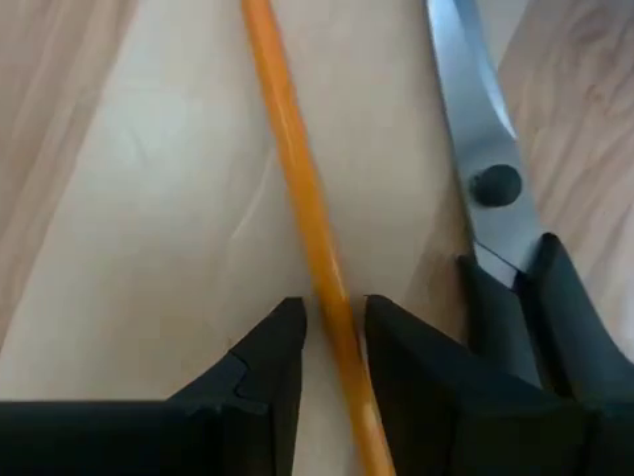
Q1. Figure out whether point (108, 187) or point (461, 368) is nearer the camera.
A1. Point (461, 368).

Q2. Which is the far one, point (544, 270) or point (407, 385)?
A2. Point (544, 270).

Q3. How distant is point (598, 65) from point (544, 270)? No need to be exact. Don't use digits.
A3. Two inches.

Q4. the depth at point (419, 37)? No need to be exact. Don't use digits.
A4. Four inches.

